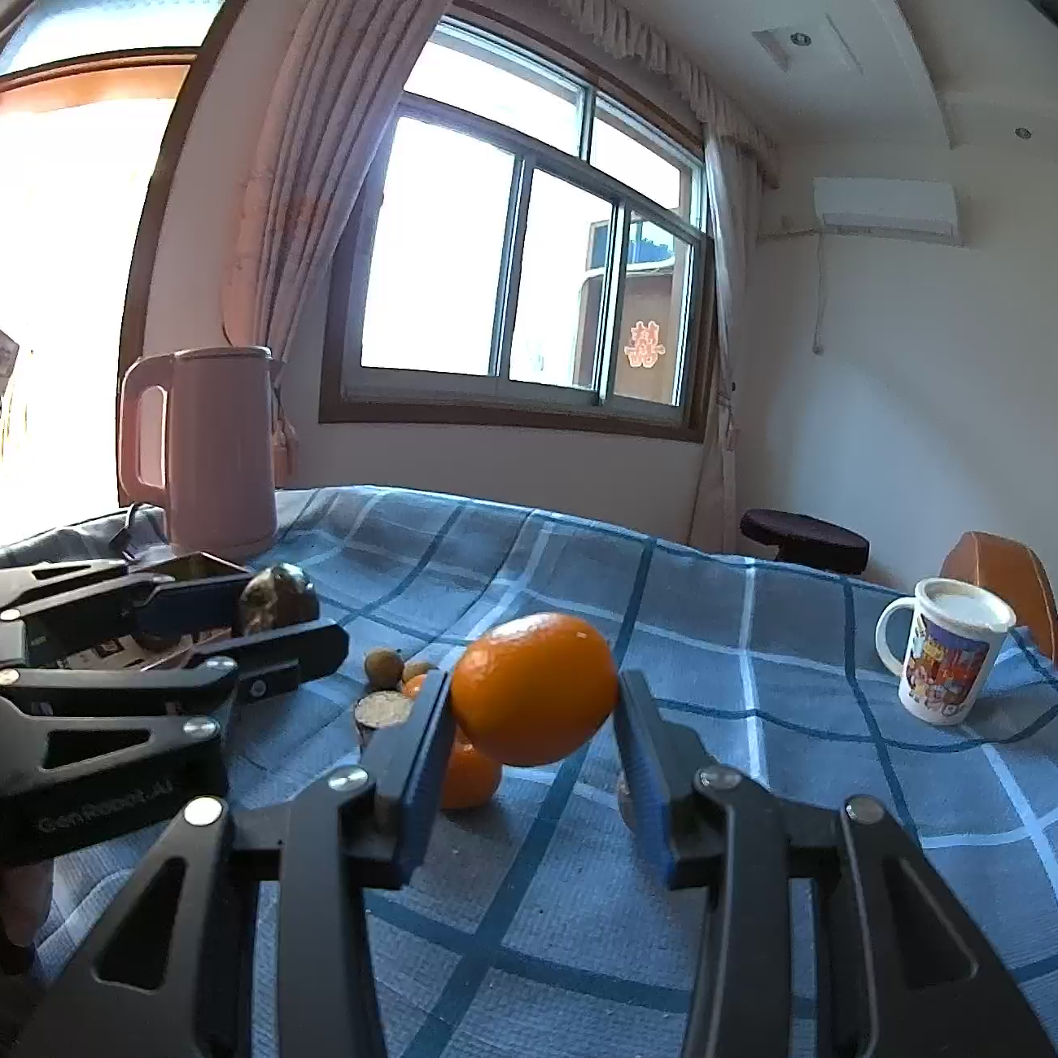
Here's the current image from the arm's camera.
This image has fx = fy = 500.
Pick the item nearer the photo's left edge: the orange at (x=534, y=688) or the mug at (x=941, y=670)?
the orange

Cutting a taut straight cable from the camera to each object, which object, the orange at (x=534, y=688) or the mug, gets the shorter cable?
the orange

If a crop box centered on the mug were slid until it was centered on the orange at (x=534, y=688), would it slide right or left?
left

